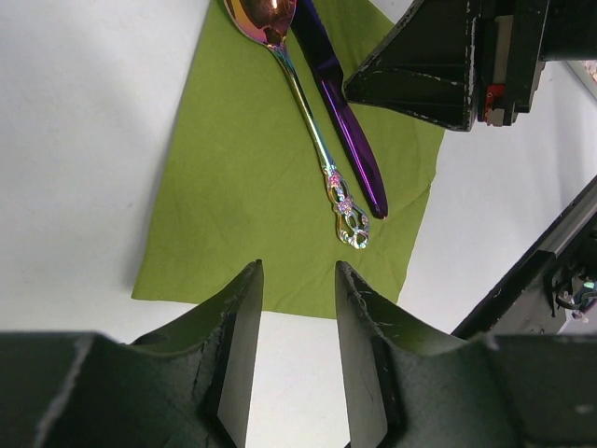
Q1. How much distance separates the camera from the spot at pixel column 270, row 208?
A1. 213 millimetres.

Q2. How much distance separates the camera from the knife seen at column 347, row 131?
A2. 231 millimetres.

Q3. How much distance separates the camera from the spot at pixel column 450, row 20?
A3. 158 millimetres.

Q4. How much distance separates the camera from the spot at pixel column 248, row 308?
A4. 110 millimetres.

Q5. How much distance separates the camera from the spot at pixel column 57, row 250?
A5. 159 millimetres.

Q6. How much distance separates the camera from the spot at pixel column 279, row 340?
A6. 234 millimetres.

